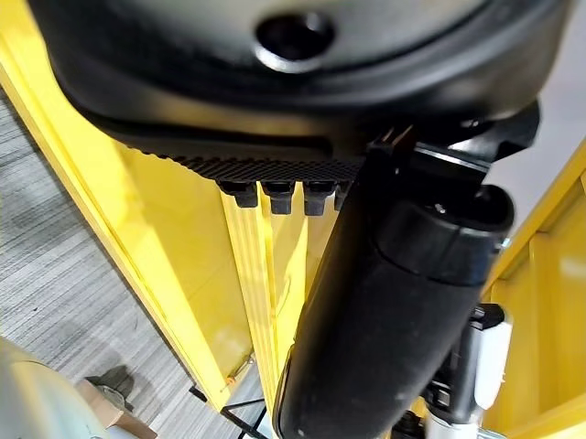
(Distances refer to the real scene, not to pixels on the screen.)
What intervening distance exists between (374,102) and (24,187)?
2.615ft

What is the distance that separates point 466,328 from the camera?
0.733ft

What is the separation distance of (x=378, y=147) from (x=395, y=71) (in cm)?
1.7

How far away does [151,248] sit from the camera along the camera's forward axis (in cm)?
67.8

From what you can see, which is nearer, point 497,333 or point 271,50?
point 271,50

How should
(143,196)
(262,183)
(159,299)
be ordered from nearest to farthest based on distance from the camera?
(262,183)
(143,196)
(159,299)

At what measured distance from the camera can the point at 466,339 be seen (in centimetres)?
22.2

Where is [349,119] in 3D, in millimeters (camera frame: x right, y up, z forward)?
(8, 21, 53)

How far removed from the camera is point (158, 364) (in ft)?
3.82

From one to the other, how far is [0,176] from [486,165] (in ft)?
2.62

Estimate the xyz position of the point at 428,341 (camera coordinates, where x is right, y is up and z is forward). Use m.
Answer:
(0.027, -0.025, 0.062)

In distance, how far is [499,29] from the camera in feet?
0.13

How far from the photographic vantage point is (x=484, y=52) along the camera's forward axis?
0.134ft

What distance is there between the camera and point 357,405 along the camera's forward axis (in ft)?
0.24

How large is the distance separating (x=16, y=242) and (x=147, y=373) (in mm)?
767

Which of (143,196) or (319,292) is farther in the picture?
(143,196)

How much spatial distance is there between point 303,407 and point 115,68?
0.09 meters

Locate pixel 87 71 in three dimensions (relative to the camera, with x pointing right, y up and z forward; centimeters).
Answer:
(-3.6, 2.6, 4.5)

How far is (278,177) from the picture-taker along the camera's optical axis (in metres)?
0.10

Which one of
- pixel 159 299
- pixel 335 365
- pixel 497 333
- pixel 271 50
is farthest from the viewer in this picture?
pixel 159 299

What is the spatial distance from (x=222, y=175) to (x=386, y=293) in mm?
66

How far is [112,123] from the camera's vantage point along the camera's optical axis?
56 millimetres

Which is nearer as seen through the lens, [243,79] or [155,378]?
[243,79]
